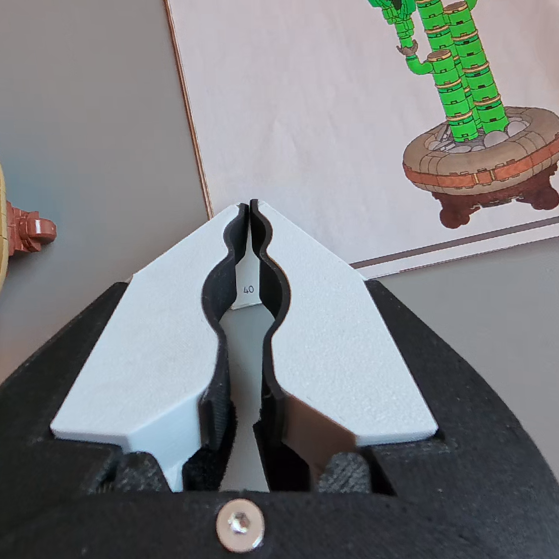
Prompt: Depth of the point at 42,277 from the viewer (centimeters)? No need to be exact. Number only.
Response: 16

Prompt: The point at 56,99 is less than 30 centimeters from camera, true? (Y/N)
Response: Y

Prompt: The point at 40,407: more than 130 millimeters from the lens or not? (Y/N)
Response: N

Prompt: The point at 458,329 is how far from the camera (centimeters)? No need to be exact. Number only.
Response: 15

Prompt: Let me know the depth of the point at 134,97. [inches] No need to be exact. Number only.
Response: 6

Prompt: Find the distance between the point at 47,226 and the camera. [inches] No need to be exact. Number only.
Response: 6

